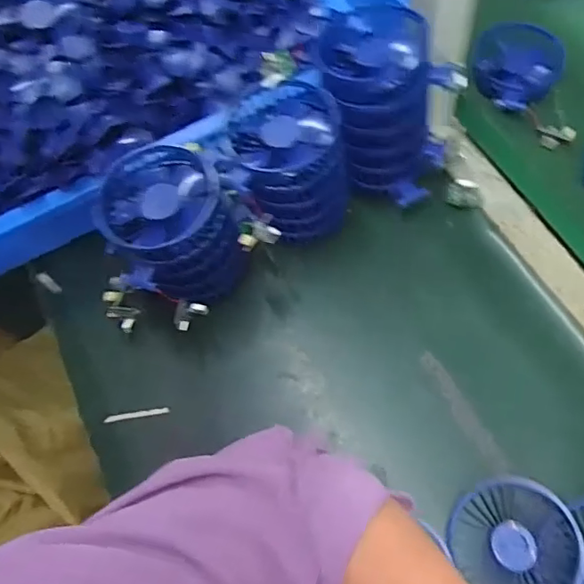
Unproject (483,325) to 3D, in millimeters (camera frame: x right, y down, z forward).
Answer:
(163, 28, 461)

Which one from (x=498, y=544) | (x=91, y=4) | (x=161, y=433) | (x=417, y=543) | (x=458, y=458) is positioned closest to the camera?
(x=417, y=543)

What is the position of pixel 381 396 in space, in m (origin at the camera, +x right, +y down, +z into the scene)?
(0.077, 0.089, 0.470)

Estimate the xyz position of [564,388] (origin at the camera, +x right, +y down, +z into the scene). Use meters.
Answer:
(0.212, 0.075, 0.421)

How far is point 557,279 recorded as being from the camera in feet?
1.536

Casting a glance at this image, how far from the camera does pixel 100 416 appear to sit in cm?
46.8

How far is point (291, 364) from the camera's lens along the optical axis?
0.486m

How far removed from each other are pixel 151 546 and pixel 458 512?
263 mm

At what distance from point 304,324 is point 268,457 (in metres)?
0.199

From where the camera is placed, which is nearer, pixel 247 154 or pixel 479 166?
pixel 247 154

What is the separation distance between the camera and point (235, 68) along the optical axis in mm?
540

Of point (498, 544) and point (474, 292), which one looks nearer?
point (498, 544)

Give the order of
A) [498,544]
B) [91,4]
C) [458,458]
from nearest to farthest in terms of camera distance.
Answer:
[498,544] < [458,458] < [91,4]

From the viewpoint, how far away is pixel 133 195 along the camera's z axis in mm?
438

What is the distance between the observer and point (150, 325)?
491mm

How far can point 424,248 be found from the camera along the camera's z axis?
494mm

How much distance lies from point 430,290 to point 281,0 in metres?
0.366

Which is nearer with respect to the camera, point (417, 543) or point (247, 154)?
point (417, 543)

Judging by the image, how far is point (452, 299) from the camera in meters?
0.478

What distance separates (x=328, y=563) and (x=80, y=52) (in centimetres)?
49.4

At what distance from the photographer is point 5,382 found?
1050 millimetres

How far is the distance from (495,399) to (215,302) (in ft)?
0.798

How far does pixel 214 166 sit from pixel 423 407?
256 millimetres
